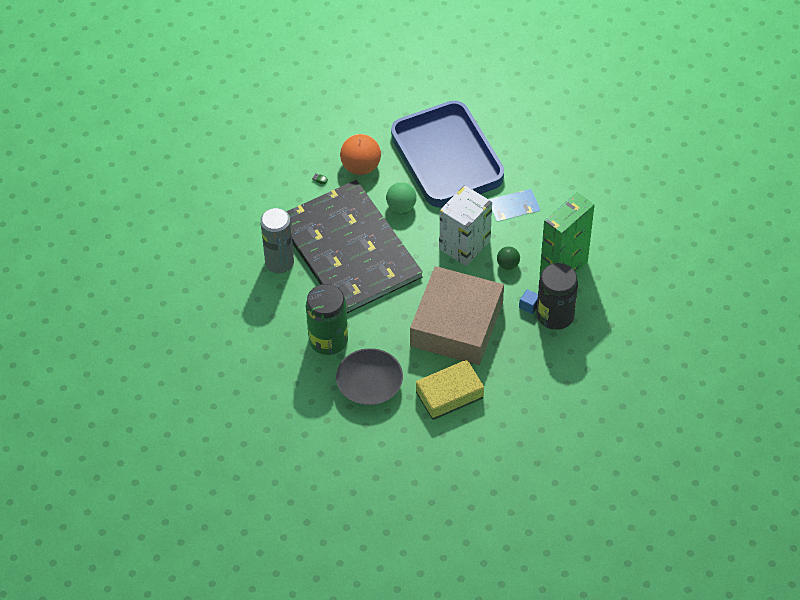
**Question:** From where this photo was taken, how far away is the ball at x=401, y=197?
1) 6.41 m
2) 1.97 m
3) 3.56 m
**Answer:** 3

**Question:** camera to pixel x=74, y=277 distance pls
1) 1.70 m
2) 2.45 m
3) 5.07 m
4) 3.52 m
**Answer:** 4

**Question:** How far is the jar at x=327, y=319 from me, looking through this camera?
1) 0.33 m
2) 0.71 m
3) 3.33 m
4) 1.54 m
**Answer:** 3

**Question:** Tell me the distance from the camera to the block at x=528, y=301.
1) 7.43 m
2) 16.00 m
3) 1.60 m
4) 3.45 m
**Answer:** 4

